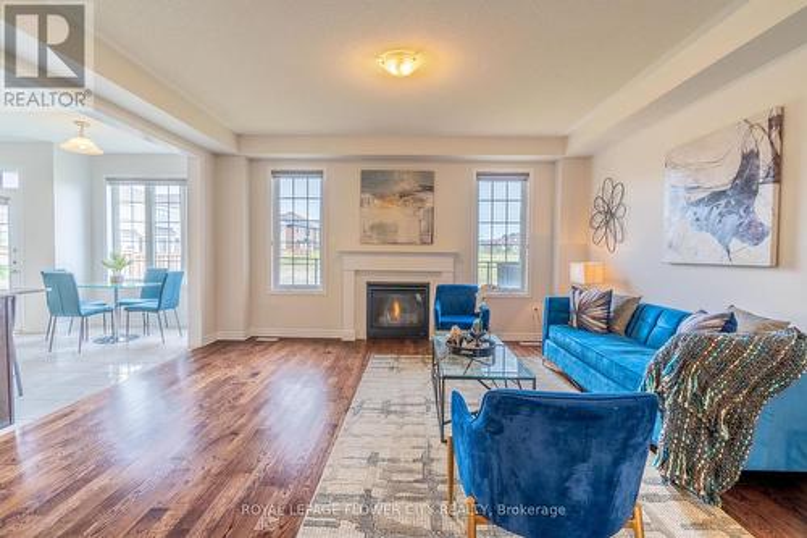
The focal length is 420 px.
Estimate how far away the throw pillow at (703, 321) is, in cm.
273.3
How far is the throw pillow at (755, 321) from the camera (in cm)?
248.9
